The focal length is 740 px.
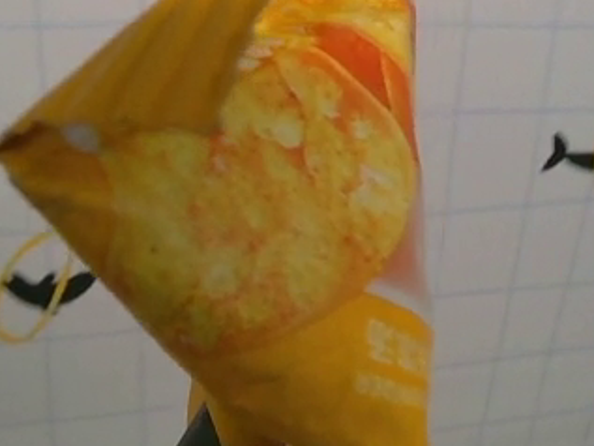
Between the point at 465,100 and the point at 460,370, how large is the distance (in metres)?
0.274

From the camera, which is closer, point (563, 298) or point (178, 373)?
point (178, 373)

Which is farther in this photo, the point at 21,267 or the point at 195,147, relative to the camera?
the point at 21,267

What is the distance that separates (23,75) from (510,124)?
1.321 ft

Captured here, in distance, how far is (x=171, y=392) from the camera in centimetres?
65.2

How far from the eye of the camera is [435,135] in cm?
62.4

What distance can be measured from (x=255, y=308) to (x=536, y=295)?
707mm

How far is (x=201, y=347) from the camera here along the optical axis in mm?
62

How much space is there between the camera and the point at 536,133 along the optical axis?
0.652m

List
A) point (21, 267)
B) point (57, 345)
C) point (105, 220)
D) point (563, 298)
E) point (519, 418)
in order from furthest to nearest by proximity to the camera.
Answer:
point (519, 418) → point (563, 298) → point (57, 345) → point (21, 267) → point (105, 220)

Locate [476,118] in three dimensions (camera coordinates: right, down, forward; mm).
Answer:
(153, -89, 629)

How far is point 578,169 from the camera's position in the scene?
0.681 m

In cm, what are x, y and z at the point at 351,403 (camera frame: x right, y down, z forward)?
(0.5, 1.5, 6.5)

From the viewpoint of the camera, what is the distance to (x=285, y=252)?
0.063 meters

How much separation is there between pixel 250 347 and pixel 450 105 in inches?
22.88

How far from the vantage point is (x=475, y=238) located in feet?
2.226

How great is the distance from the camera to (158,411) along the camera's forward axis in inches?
25.85

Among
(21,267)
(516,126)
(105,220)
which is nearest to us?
(105,220)

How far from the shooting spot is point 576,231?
70.8cm

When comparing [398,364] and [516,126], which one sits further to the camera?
[516,126]

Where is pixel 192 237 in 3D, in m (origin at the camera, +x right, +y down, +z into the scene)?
(-0.009, 0.001, 0.060)
